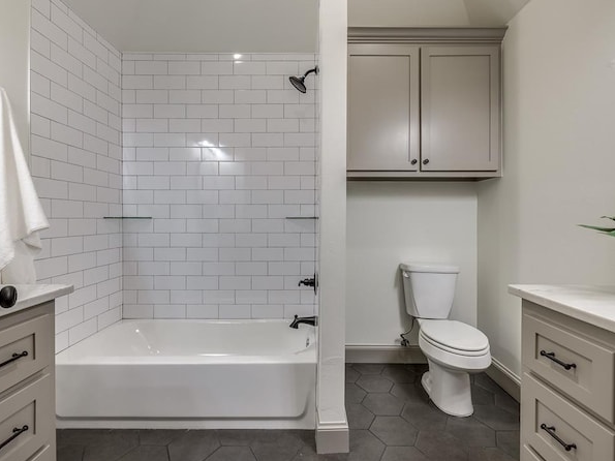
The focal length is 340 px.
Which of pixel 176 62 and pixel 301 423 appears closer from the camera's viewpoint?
pixel 301 423

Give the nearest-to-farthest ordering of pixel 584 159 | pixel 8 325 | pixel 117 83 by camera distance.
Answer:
pixel 8 325 → pixel 584 159 → pixel 117 83

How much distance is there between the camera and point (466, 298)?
2.66m

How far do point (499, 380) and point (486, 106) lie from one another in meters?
1.84

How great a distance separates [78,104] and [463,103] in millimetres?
2472

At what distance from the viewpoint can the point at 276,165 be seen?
8.41 ft

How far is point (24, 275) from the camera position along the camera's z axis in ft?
4.46

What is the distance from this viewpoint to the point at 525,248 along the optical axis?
204cm

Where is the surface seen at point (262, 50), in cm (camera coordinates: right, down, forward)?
(-34, -134, 247)

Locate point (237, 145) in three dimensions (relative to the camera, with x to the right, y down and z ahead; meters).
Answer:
(-0.53, -0.65, 2.55)

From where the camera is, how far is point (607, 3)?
1.47m

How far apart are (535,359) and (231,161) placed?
7.16 ft

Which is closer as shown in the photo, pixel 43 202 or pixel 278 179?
pixel 43 202

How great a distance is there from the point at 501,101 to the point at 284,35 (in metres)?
1.56

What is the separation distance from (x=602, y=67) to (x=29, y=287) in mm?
2466

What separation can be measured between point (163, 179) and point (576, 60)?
2.61 metres

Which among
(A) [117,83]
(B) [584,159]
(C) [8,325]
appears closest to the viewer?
(C) [8,325]

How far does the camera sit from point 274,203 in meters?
2.58

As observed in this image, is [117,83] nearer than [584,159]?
No

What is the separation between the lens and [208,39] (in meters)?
2.40

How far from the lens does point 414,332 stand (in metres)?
2.67

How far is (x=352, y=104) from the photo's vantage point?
7.44 ft

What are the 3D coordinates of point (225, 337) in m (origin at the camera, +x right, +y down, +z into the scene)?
(-0.61, 0.79, 2.52)
